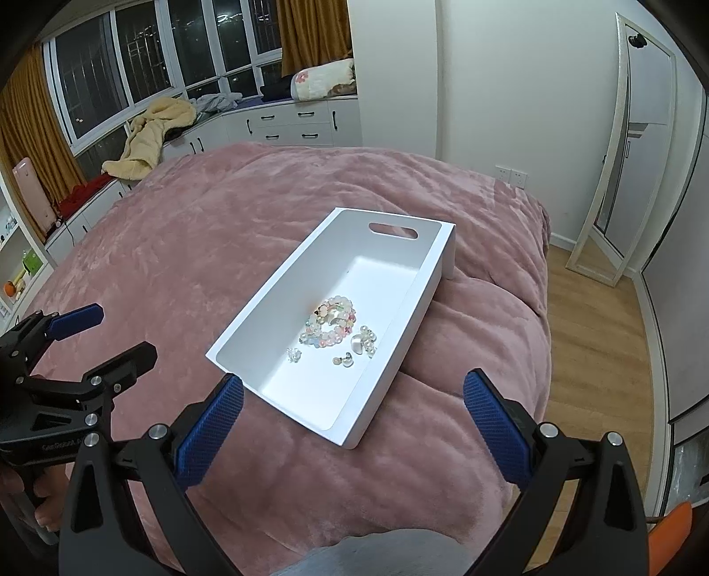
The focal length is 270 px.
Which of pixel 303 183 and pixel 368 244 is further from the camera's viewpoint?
pixel 303 183

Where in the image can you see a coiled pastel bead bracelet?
[331,322]

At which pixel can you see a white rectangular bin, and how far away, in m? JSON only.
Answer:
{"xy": [275, 284], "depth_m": 0.321}

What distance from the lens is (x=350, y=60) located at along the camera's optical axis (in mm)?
1182

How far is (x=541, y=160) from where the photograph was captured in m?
0.945

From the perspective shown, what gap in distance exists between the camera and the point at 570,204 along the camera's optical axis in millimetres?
1007

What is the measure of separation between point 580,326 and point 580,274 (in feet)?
1.204

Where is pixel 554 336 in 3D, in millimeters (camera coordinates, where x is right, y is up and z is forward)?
(843, -176, 914)

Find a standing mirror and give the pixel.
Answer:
(629, 146)

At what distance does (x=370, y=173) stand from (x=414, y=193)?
150 mm

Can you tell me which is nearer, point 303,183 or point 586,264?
point 303,183

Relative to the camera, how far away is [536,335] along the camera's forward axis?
30.7 centimetres

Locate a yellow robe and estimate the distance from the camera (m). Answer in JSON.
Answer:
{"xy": [151, 133], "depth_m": 1.347}

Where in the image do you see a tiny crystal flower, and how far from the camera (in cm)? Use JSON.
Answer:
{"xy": [294, 353], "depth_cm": 36.2}

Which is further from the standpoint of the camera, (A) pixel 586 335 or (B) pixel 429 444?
(A) pixel 586 335

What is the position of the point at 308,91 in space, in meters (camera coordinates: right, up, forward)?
(-0.285, 1.269, 1.337)

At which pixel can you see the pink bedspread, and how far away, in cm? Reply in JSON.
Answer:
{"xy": [177, 231], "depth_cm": 58.2}

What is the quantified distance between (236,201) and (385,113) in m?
0.855

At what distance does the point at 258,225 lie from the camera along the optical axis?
0.569 m

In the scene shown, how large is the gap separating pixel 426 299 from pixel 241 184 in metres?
0.648

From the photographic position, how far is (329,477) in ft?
0.766

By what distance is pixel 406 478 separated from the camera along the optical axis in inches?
8.44

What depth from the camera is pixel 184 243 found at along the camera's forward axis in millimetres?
557
